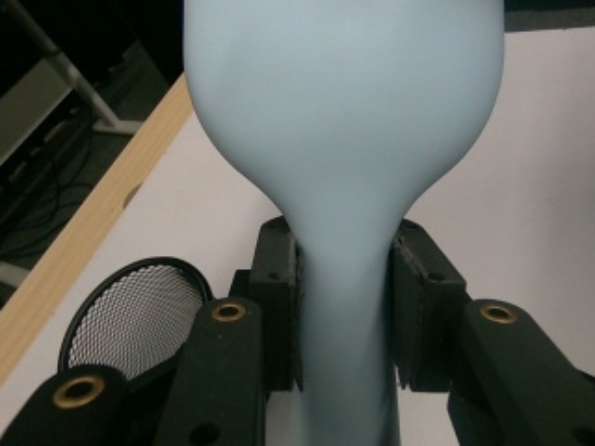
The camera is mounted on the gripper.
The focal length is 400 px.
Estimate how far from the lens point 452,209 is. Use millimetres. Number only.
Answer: 308
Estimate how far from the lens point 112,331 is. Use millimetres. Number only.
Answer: 239
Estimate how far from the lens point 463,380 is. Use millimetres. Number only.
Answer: 70
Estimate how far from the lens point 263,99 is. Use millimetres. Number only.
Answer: 78
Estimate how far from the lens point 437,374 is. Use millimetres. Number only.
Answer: 78
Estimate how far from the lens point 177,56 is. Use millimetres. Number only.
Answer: 1452
